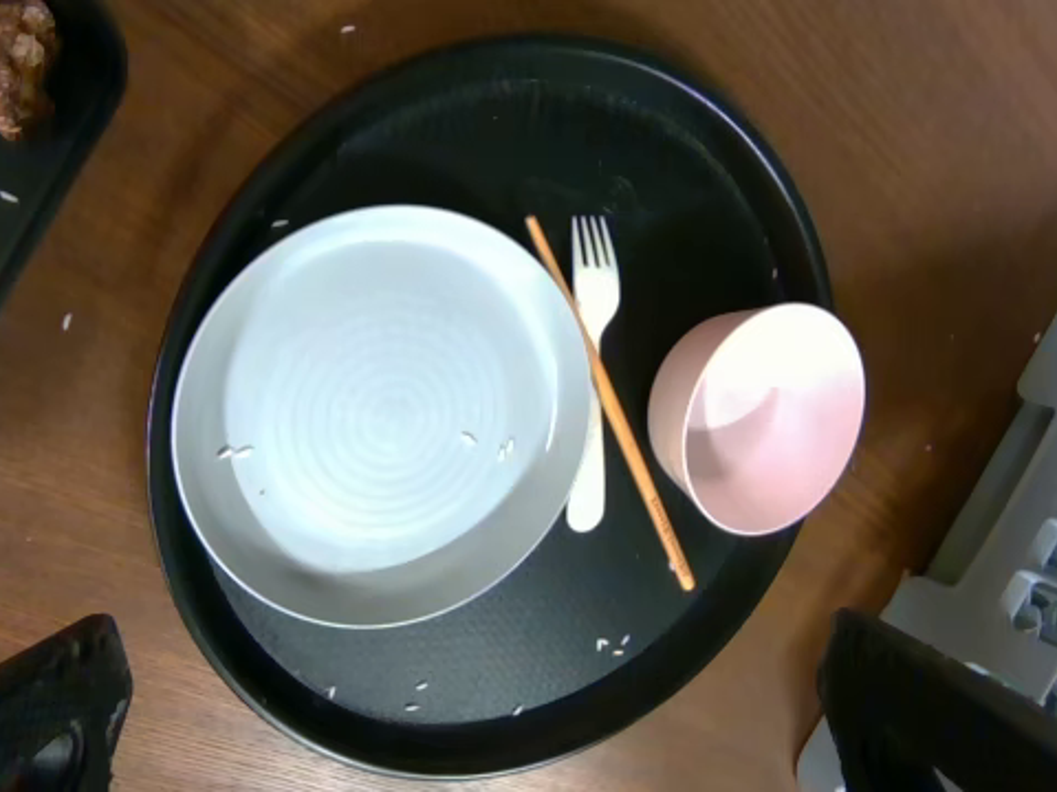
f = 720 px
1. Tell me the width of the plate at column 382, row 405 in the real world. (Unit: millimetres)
186
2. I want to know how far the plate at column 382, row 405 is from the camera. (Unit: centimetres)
32.3
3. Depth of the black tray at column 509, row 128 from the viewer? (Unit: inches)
12.5
